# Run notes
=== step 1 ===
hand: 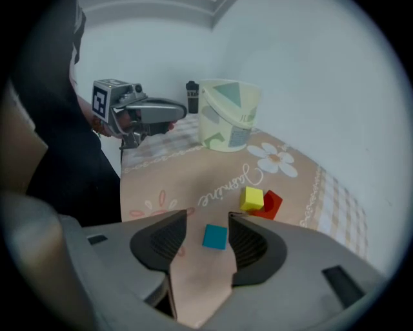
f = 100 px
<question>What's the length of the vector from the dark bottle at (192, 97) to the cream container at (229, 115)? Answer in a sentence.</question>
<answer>Measured in 3D, the distance from the dark bottle at (192, 97) to the cream container at (229, 115) is 0.490 meters.</answer>
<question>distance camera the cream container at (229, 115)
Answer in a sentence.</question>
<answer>The image puts the cream container at (229, 115) at a depth of 0.210 meters.</answer>
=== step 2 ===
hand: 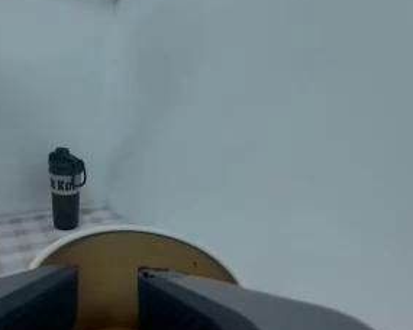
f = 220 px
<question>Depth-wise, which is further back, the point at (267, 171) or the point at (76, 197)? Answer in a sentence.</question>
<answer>In terms of distance to the camera, between the point at (267, 171) and the point at (76, 197) the larger belongs to the point at (76, 197).</answer>
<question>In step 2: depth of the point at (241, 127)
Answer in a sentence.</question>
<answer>From where the picture was taken, the point at (241, 127) is about 0.420 meters away.</answer>
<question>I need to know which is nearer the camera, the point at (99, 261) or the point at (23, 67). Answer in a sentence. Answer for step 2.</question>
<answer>Between the point at (99, 261) and the point at (23, 67), the lens is nearest to the point at (99, 261).</answer>
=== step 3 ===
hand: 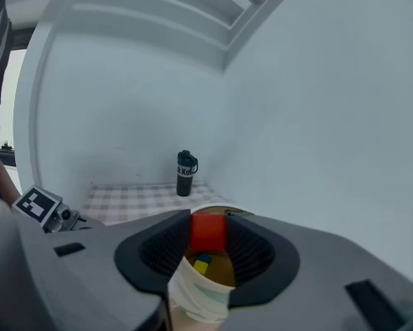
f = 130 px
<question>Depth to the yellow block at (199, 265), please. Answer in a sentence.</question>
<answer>Judging by eye, the yellow block at (199, 265) is 0.269 meters from the camera.</answer>
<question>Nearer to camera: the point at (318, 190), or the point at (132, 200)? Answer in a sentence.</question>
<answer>When the point at (318, 190) and the point at (132, 200) are compared by distance to the camera, the closer is the point at (318, 190).</answer>
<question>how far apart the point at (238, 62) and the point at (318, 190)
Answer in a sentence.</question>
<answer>As the crow flies, the point at (238, 62) to the point at (318, 190) is 0.669 meters.</answer>
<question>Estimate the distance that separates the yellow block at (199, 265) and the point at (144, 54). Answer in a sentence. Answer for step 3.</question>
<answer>A straight line from the yellow block at (199, 265) to the point at (144, 54) would be 0.821 meters long.</answer>
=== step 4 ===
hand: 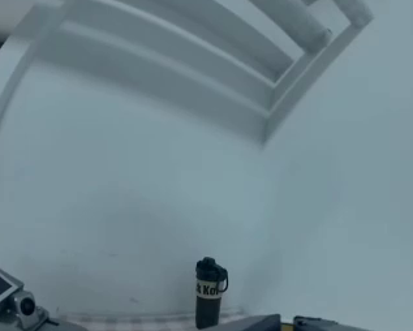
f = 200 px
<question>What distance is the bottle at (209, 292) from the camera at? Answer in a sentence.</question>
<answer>The depth of the bottle at (209, 292) is 0.499 meters.</answer>
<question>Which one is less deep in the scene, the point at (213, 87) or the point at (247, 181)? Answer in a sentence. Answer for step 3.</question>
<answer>Out of the point at (213, 87) and the point at (247, 181), closest to the camera is the point at (247, 181).</answer>
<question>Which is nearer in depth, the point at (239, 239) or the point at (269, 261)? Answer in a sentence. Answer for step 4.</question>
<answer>In the comparison between the point at (239, 239) and the point at (269, 261), the closer to the camera is the point at (269, 261).</answer>
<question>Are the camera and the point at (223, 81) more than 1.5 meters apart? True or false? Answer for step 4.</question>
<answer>false</answer>
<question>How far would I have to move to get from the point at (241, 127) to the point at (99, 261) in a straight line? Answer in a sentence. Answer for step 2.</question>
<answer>distance from the point at (241, 127) to the point at (99, 261) is roughly 0.324 meters</answer>
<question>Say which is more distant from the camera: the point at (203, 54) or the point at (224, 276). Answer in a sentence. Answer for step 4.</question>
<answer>Of the point at (203, 54) and the point at (224, 276), the one sitting further away is the point at (203, 54).</answer>
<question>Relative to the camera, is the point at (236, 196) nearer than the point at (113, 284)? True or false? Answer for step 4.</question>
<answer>false</answer>
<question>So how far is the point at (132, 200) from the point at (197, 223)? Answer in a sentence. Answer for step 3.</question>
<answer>From the point at (132, 200) to the point at (197, 223) it is 0.500 meters.</answer>
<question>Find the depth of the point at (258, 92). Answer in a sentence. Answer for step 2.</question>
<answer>The camera sees the point at (258, 92) at a depth of 0.395 meters.</answer>
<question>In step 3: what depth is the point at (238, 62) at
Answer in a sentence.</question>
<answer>The depth of the point at (238, 62) is 0.519 meters.</answer>
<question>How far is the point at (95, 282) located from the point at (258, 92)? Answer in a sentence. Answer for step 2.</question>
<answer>The vector from the point at (95, 282) to the point at (258, 92) has a length of 0.384 meters.</answer>
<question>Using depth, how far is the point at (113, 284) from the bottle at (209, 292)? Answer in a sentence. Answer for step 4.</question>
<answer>The distance of the point at (113, 284) from the bottle at (209, 292) is about 0.303 meters.</answer>
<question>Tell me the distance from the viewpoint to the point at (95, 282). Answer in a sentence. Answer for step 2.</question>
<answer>The image puts the point at (95, 282) at a depth of 0.207 meters.</answer>
